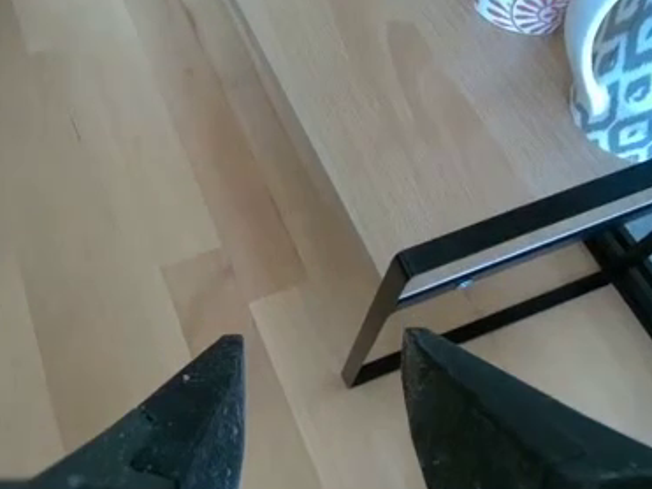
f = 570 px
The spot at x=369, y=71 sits 29 cm from the camera.
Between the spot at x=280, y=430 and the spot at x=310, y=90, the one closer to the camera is the spot at x=310, y=90.
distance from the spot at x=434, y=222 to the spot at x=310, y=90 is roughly 9 cm
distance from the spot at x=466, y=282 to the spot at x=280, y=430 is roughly 16 cm
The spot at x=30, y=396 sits 34 cm from the camera.
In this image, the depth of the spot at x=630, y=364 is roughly 39 cm.
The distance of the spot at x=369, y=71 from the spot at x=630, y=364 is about 26 cm.
